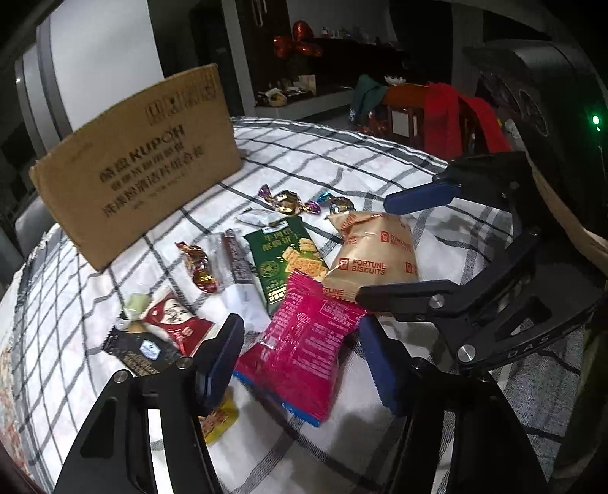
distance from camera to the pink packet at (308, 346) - 10.9 centimeters
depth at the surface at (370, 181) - 23.9 centimeters
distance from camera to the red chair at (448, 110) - 38.8 centimeters
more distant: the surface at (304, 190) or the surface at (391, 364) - the surface at (304, 190)
